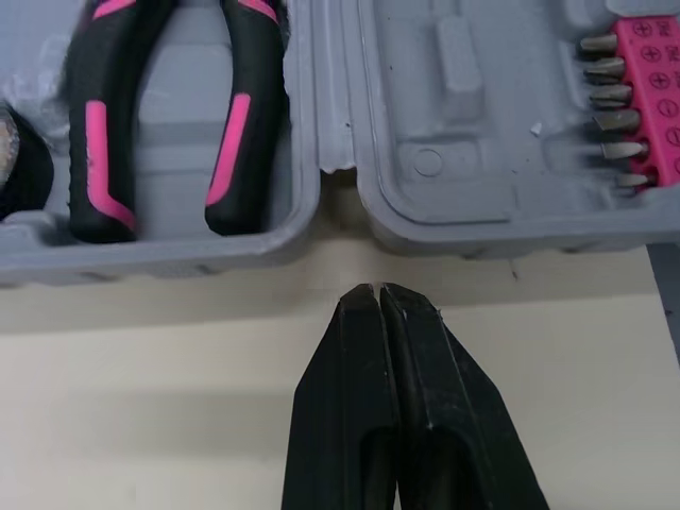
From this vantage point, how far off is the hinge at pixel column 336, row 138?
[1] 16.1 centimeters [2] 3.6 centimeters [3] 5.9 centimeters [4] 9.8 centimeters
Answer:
4
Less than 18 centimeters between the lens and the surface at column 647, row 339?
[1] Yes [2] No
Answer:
1
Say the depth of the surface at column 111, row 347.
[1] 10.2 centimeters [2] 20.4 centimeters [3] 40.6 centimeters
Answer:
1
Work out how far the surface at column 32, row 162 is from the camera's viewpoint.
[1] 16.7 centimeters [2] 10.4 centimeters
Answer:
2
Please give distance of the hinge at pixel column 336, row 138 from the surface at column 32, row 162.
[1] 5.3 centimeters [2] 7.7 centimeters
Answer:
2
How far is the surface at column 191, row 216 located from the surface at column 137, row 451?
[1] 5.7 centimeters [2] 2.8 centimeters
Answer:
1
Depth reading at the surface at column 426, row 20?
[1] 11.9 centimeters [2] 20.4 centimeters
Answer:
1
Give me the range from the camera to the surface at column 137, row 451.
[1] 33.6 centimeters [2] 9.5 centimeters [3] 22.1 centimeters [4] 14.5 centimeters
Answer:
2
